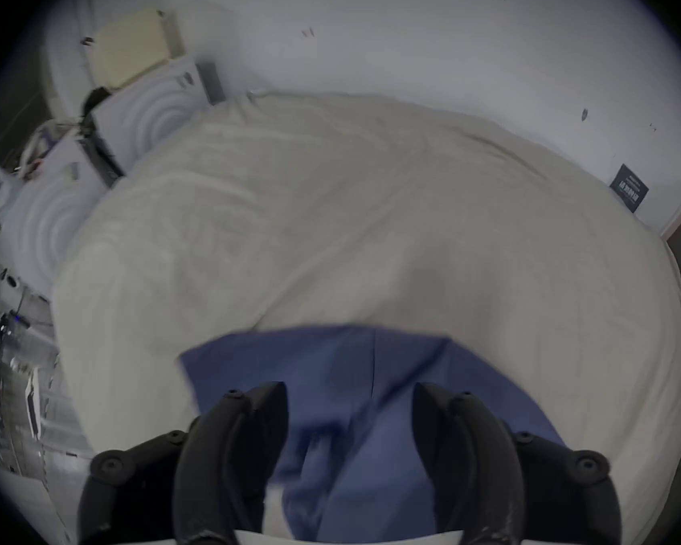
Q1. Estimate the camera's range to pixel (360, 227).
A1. approximately 27.1cm

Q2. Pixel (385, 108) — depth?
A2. approximately 48.2cm

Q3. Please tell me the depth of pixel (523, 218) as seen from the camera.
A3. approximately 26.7cm

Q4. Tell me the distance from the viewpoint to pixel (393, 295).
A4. approximately 22.3cm

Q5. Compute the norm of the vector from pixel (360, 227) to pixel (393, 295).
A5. approximately 9.5cm

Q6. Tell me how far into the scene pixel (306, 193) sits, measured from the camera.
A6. approximately 31.2cm

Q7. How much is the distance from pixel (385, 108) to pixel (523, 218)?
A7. approximately 43.2cm

